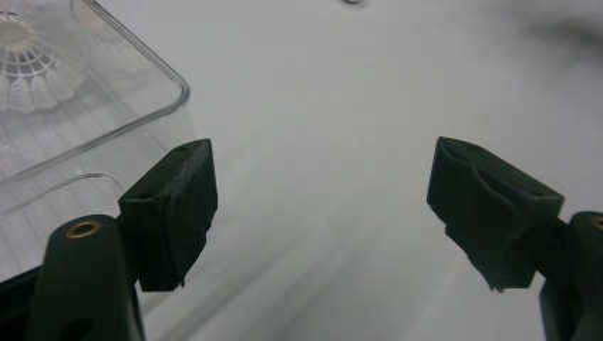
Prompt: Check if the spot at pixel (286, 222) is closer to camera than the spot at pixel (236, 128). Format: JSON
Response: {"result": true}

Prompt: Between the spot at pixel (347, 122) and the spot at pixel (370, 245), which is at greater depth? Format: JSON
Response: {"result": "spot at pixel (347, 122)"}

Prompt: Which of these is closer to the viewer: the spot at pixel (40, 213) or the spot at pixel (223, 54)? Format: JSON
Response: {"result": "spot at pixel (40, 213)"}

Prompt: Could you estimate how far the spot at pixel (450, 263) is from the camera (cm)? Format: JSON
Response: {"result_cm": 15.8}

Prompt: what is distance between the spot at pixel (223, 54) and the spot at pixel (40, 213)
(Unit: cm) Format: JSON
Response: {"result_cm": 16.4}

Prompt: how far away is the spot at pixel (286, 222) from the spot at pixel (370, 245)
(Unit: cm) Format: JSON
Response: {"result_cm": 4.5}

